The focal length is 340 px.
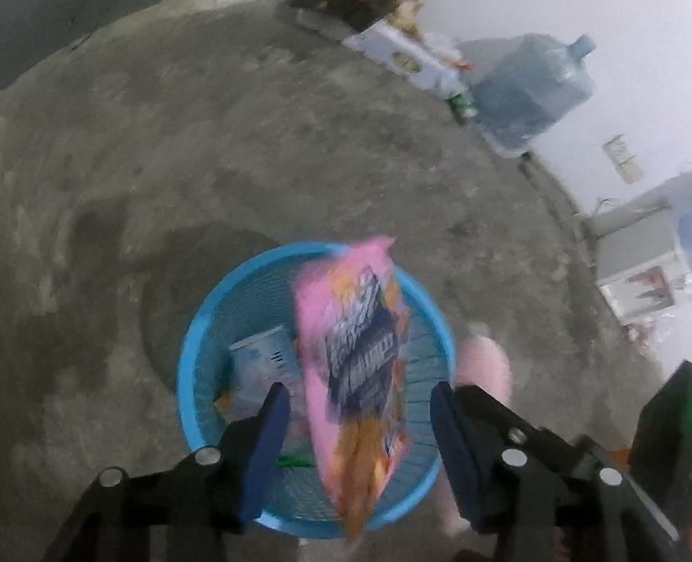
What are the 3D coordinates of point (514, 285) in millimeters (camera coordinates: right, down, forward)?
(390, 4, 727)

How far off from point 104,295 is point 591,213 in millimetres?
1505

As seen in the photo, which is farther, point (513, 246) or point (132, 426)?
point (513, 246)

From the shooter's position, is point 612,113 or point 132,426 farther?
point 612,113

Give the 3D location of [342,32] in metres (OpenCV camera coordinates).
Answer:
(-0.016, -0.689, 0.758)

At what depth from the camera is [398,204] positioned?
0.65 meters

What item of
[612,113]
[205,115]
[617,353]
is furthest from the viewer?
[617,353]

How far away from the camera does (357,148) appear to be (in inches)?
25.96

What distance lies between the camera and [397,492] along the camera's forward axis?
0.865ft

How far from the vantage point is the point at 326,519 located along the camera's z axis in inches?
9.05

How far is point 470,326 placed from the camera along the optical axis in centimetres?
62.0

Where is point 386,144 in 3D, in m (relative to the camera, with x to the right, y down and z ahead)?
(0.087, -0.301, 0.704)

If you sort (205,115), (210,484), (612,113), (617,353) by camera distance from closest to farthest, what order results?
(210,484) → (205,115) → (612,113) → (617,353)

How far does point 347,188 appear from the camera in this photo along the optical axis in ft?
2.00

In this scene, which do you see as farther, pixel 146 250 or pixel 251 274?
pixel 146 250

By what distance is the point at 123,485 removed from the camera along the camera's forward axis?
5.9cm

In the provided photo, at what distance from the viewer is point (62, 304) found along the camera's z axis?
0.35 m

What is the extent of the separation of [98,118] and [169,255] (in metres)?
0.34

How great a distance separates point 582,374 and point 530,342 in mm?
281

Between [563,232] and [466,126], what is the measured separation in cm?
47.2

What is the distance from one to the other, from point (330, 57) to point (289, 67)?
0.15 meters

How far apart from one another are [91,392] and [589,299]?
1.27 metres

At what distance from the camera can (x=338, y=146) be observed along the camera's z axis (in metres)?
0.64
